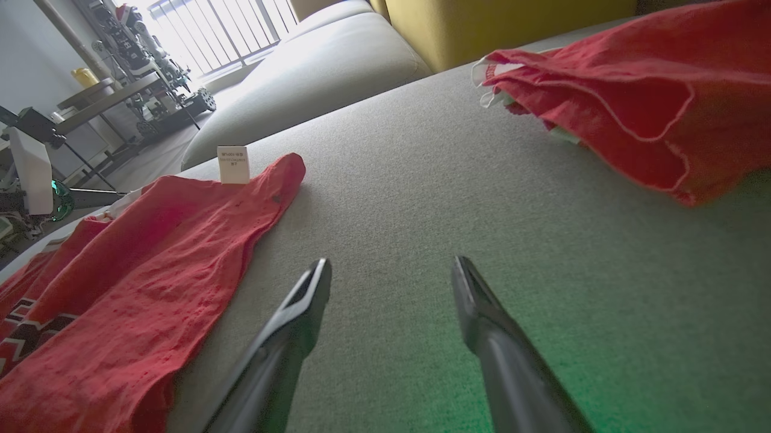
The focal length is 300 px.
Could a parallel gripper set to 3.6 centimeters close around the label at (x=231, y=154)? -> Yes.
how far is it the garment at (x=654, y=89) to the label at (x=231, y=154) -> 267 millimeters.
